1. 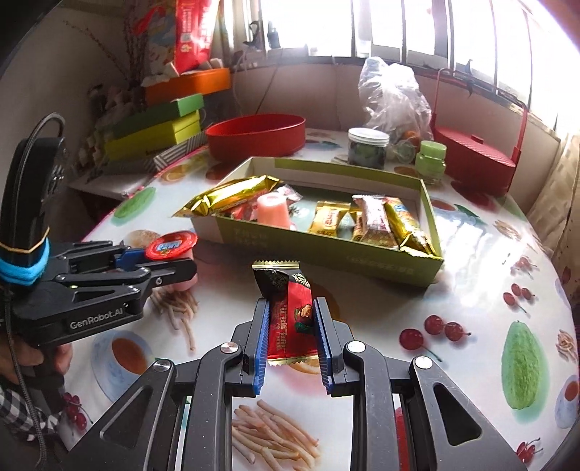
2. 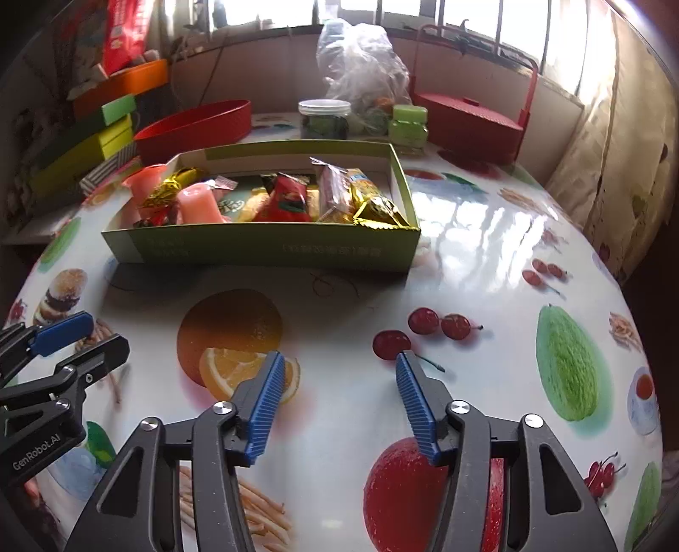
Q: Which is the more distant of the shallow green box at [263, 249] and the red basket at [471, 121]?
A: red basket
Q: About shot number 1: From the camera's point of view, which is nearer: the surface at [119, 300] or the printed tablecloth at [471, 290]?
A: surface at [119, 300]
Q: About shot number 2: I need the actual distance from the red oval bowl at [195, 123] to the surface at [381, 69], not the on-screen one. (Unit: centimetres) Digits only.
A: 29.7
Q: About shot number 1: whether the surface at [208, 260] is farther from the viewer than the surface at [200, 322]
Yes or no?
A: Yes.
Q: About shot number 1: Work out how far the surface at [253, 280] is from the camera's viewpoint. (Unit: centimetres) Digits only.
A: 19.4
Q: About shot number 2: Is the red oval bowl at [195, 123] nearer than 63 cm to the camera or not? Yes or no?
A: Yes.
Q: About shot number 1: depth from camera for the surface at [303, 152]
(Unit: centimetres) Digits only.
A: 41.4
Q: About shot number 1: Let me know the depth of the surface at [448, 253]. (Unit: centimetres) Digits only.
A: 20.1
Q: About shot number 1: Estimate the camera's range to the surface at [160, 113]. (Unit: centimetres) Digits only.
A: 39.5
